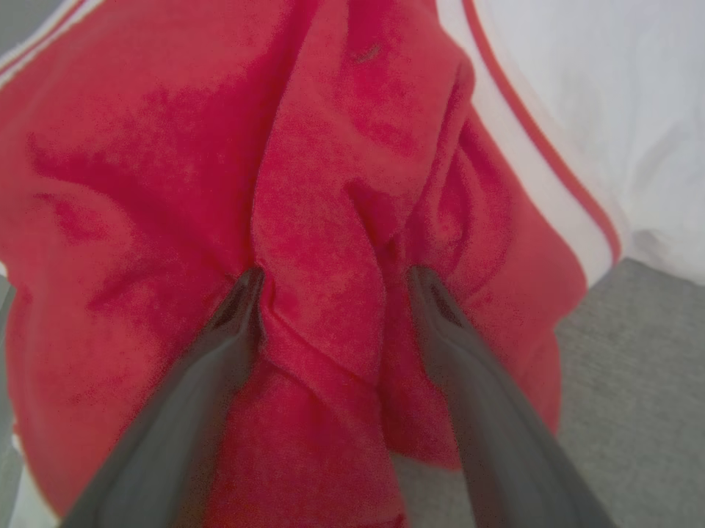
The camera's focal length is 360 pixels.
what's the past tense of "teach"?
taught
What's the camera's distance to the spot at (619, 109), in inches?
~4.2 inches
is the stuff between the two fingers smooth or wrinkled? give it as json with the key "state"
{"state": "wrinkled"}
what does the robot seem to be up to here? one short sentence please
it seems to be grasping or handling a red and white piece of clothing.
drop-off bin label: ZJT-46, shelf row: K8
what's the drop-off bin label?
ZJT-46
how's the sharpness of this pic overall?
a bit soft and hazy
